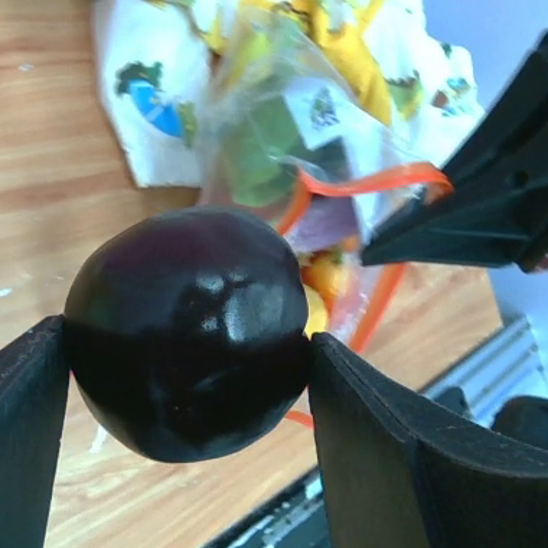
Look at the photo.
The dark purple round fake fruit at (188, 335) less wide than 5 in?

Yes.

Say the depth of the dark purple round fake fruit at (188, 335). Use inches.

4.6

